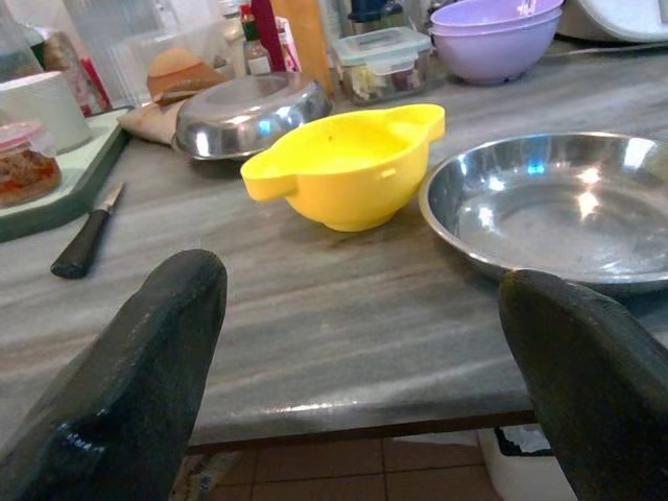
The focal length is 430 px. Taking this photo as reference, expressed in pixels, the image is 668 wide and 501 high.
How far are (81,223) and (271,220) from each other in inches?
7.44

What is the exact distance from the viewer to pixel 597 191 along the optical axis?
257 mm

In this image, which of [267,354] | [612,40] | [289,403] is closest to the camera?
[289,403]

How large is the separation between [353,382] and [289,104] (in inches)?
11.27

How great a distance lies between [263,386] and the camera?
19.0cm

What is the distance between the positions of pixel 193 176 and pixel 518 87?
35.7 centimetres

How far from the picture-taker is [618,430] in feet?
0.202

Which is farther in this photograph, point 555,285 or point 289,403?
point 289,403

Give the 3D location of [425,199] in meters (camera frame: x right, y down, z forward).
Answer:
(0.049, -0.028, 0.238)

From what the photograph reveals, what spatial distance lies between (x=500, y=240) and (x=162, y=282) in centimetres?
20.8

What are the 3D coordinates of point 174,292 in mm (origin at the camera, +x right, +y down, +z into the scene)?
(-29, 7, 74)

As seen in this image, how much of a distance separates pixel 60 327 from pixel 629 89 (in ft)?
1.659

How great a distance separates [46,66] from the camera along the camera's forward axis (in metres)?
0.610

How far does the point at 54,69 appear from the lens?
2.023 feet

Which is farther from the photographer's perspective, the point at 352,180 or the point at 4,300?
the point at 4,300

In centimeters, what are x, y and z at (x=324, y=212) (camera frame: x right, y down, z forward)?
(-0.8, -2.3, 25.4)

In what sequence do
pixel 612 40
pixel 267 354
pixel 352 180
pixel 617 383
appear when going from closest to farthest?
pixel 617 383 < pixel 267 354 < pixel 352 180 < pixel 612 40

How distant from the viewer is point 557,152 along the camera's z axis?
273mm

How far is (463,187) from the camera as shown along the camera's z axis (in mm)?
268

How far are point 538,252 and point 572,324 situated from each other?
0.175m

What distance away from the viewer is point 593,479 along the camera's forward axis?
0.068 meters

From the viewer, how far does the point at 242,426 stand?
0.181 m
